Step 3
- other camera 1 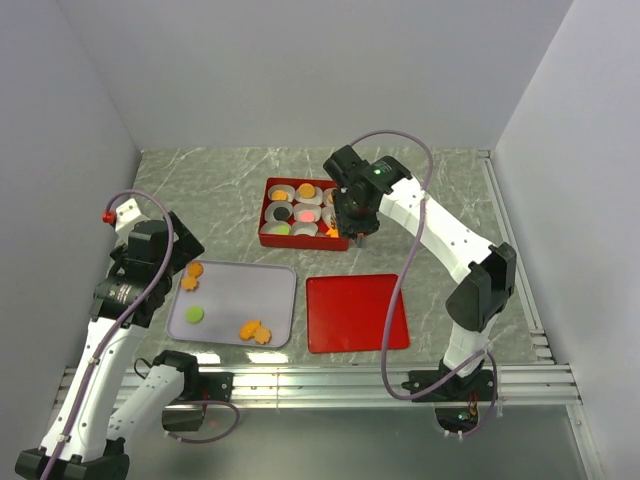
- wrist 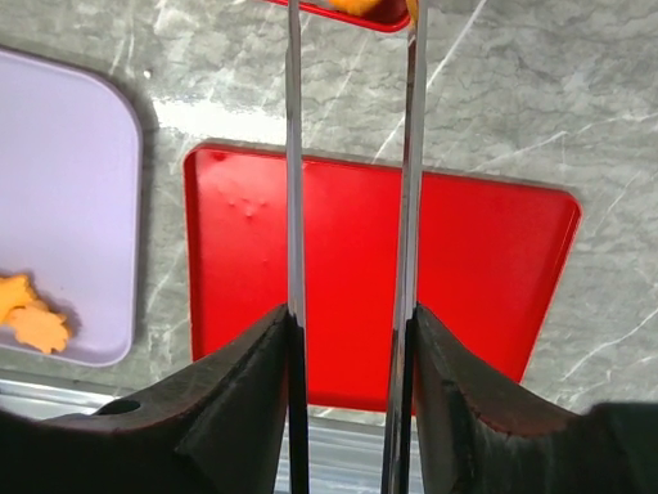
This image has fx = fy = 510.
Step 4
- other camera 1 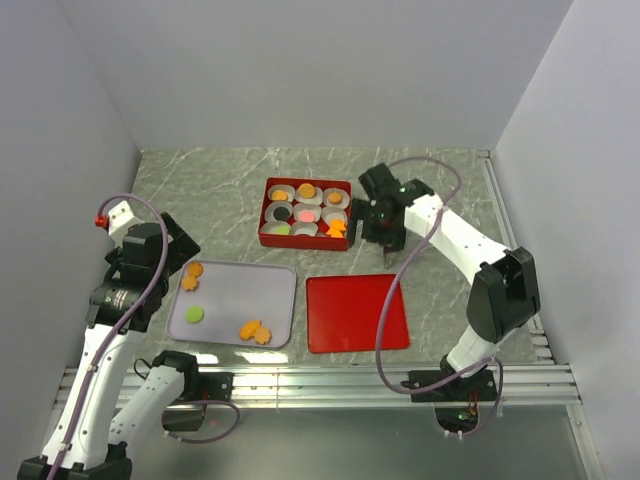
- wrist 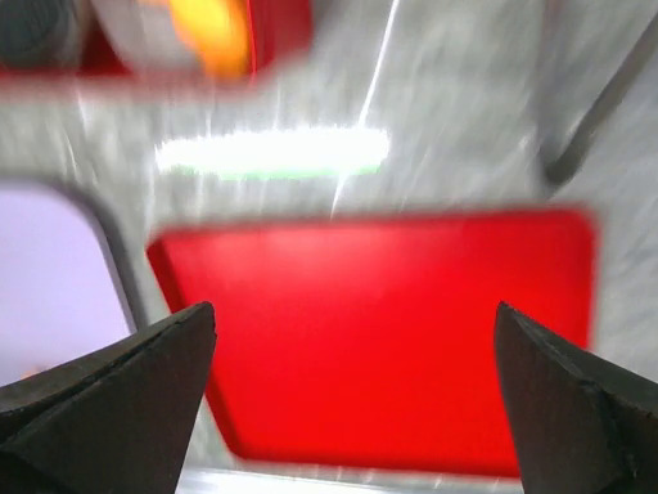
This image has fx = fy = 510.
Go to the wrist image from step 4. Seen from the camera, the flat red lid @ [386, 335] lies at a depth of 30.4 cm.
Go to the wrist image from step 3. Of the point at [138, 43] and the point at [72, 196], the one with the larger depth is the point at [72, 196].
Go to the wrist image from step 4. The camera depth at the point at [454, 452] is 34.2 cm.
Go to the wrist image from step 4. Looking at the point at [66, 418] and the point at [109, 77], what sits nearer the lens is the point at [66, 418].
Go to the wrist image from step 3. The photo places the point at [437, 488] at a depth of 8.7 cm.
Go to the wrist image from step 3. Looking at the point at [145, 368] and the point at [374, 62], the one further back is the point at [145, 368].
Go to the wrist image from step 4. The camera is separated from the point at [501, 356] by 13.5 cm.
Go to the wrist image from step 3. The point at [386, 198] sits 32.0 cm from the camera.
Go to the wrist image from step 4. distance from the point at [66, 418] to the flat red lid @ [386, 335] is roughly 23.6 cm
